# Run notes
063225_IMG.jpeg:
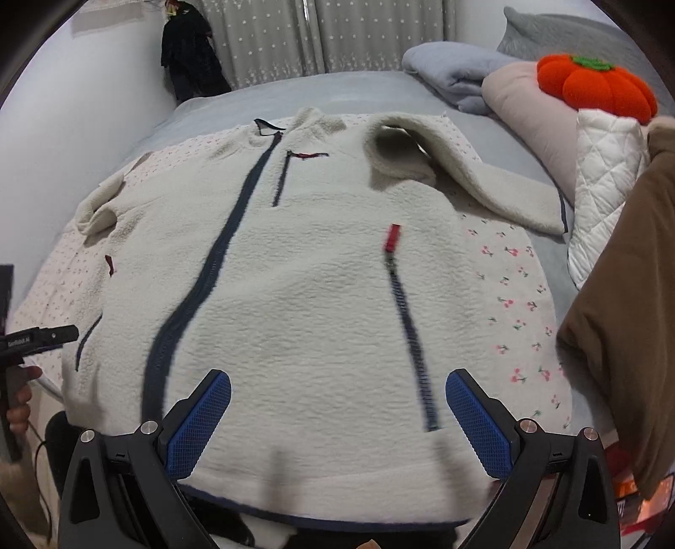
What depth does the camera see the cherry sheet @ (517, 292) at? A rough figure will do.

21 cm.

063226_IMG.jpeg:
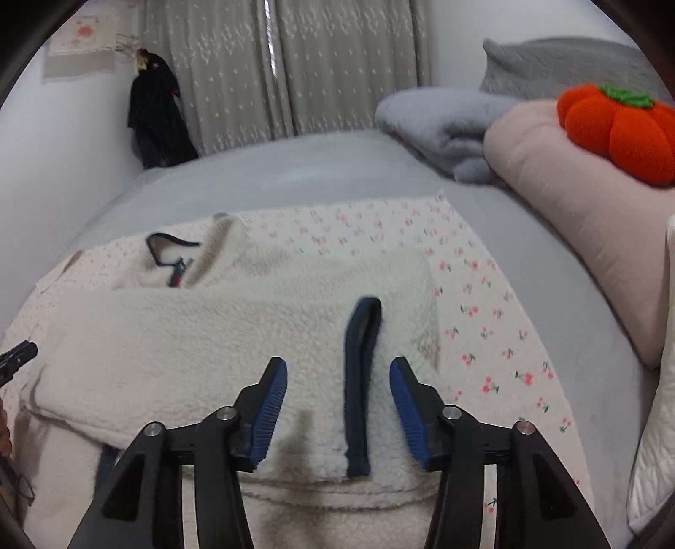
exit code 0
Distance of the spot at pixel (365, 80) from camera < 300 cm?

Yes.

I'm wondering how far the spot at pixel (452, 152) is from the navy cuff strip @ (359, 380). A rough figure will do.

50 cm.

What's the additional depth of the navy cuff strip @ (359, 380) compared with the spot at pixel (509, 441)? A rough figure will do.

7 cm.

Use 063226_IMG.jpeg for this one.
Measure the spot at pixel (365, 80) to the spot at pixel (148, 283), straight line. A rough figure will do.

190 cm.

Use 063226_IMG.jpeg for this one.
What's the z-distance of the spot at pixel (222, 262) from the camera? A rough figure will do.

25 cm.

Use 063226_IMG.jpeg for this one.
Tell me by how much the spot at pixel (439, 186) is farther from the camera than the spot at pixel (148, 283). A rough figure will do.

20 cm.

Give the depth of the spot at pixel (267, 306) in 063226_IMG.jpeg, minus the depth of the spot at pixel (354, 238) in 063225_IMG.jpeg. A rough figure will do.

-5 cm.

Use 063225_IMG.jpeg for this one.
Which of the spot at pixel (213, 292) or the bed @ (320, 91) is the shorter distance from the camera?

The spot at pixel (213, 292).

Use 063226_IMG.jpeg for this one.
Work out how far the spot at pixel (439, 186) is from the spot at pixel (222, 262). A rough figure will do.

41 cm.

